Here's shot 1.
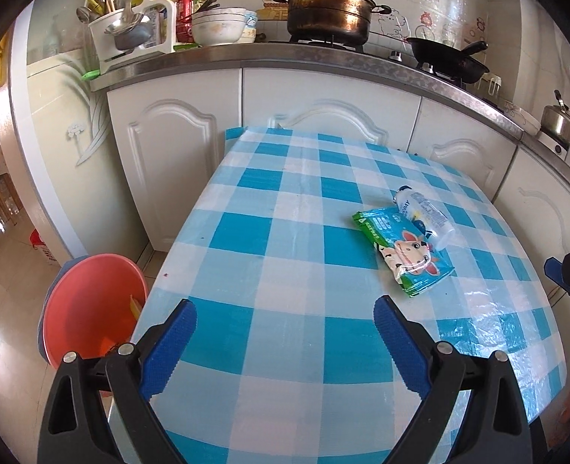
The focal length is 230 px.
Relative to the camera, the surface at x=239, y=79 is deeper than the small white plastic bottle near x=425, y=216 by 0.178 m.
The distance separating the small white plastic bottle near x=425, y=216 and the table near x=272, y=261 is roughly 0.185 m.
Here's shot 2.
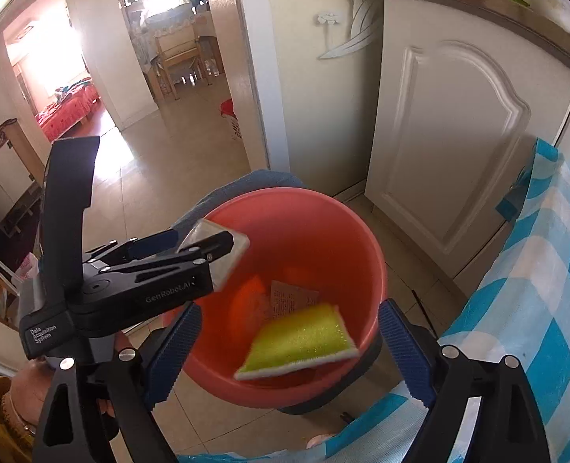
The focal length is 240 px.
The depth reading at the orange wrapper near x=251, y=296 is 0.390 m.
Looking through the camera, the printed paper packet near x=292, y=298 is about 0.385 m away.
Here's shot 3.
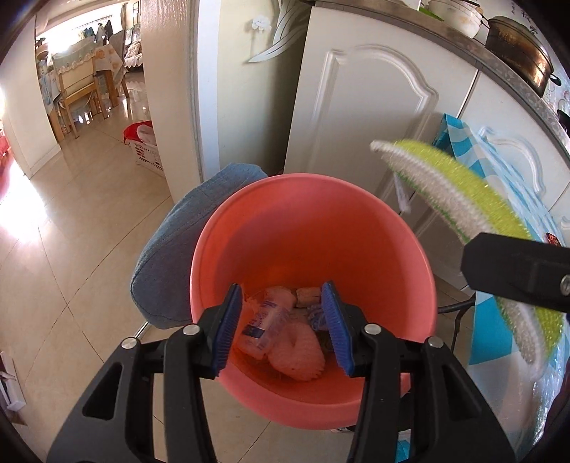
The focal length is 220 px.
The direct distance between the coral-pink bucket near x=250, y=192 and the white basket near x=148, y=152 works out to 0.955 m.
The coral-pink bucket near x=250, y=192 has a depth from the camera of 0.197 m.
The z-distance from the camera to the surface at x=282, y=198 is 0.229 m.
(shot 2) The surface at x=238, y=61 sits 0.416 m from the camera.
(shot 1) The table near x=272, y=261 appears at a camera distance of 0.211 m.
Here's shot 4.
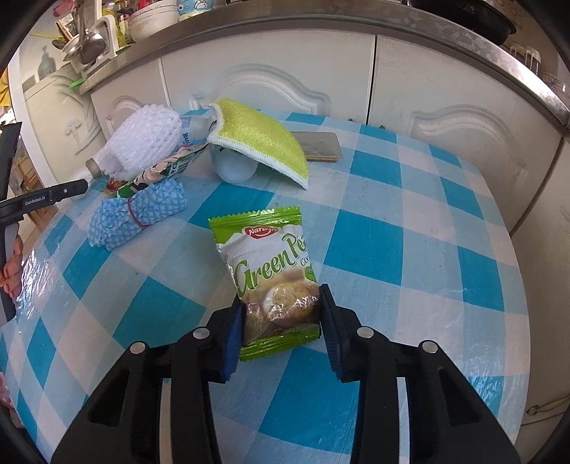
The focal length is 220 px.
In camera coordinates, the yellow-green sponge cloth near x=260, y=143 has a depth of 0.148 m.
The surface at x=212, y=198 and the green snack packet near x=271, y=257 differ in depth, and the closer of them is the green snack packet near x=271, y=257.
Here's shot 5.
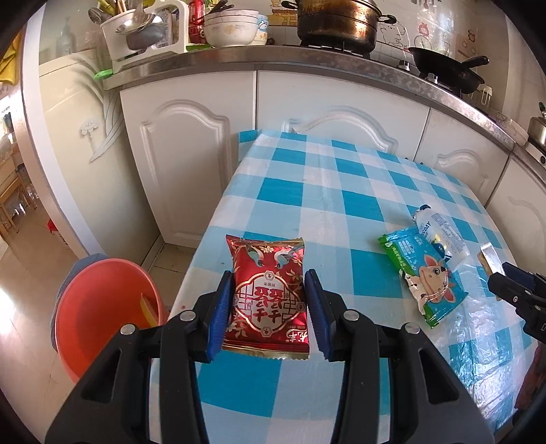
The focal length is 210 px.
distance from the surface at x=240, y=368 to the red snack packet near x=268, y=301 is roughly 0.068 m
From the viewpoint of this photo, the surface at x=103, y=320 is 0.282 m away.
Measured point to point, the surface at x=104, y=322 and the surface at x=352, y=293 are 0.444 m apart.
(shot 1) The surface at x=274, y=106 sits 0.458 m from the camera.
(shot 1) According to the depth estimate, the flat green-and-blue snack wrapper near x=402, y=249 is 0.217 m from the camera.
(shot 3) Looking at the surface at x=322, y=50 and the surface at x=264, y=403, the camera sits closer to the surface at x=264, y=403.
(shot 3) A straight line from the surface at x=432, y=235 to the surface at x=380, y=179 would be 0.254 m long.
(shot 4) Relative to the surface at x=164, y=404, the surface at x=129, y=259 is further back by 0.063 m.
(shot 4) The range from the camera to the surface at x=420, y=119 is 0.263 m.
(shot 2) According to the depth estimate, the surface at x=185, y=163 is 1.229 m from the camera.
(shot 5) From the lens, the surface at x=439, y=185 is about 0.355 m away.
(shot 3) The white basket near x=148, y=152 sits 0.848 m from the camera.
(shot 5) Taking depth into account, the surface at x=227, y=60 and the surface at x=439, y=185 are 0.535 m apart.
